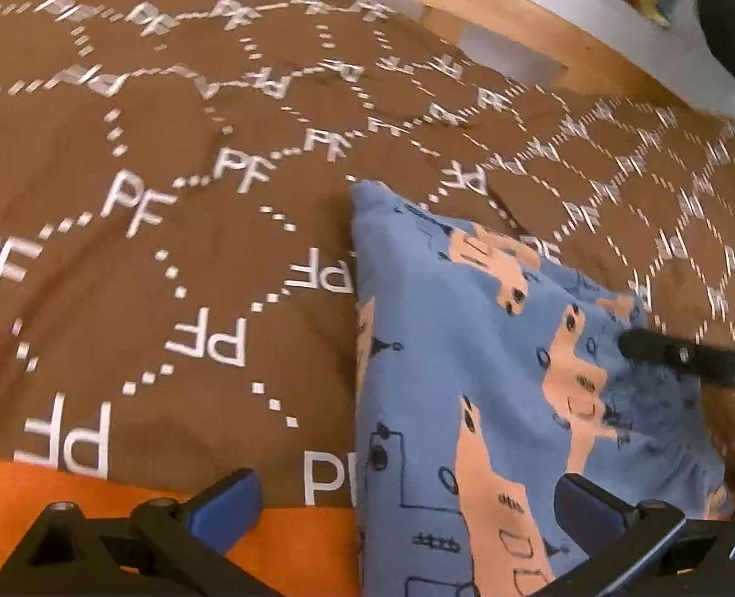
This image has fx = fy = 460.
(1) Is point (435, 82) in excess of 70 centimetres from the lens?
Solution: No
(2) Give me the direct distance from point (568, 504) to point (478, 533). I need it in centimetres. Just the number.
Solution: 3.3
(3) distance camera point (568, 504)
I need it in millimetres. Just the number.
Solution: 112
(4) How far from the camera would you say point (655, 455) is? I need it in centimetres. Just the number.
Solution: 19.1
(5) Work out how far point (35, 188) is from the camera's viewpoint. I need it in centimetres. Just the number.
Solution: 14.2
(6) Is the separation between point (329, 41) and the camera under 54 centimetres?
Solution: Yes
